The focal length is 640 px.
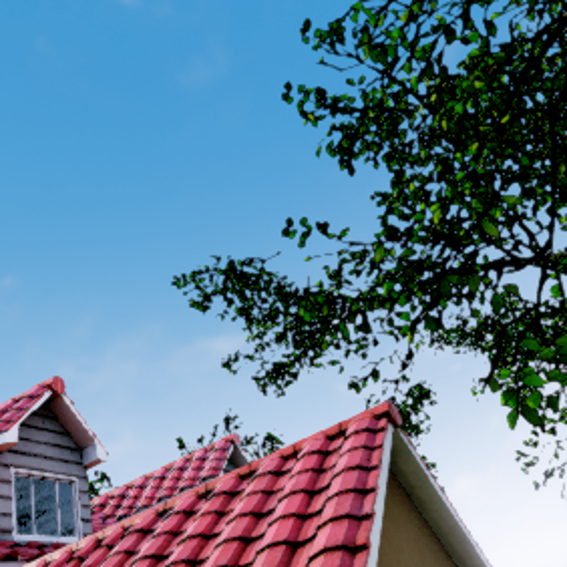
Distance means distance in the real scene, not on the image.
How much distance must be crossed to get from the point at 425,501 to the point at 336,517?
2629 mm

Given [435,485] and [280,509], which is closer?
[280,509]

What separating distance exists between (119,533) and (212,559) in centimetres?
252

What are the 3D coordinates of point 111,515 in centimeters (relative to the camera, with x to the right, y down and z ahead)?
(-415, 566, 1628)

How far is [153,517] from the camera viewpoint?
24.2 ft

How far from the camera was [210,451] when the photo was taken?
16522 millimetres

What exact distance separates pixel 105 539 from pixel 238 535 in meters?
2.52

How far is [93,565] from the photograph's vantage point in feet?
22.7

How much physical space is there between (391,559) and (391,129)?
5.42m

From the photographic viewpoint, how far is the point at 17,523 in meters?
10.2

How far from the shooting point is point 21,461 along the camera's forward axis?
1067 centimetres

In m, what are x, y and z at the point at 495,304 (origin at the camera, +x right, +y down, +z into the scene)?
(1.44, 0.14, 4.25)

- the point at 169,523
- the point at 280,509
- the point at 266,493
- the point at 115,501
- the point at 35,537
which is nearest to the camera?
the point at 280,509

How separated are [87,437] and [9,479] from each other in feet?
5.81

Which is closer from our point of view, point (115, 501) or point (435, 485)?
point (435, 485)

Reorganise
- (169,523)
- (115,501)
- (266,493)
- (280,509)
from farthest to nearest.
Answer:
1. (115,501)
2. (169,523)
3. (266,493)
4. (280,509)

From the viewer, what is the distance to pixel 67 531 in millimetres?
10952

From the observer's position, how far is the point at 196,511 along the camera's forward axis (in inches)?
273

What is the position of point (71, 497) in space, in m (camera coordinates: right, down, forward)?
(-3.58, 3.64, 11.37)

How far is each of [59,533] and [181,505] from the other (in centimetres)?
471

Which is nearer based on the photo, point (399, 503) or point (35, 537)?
point (399, 503)

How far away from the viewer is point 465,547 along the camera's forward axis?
7.42 meters

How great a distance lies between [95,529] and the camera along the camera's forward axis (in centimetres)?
1327
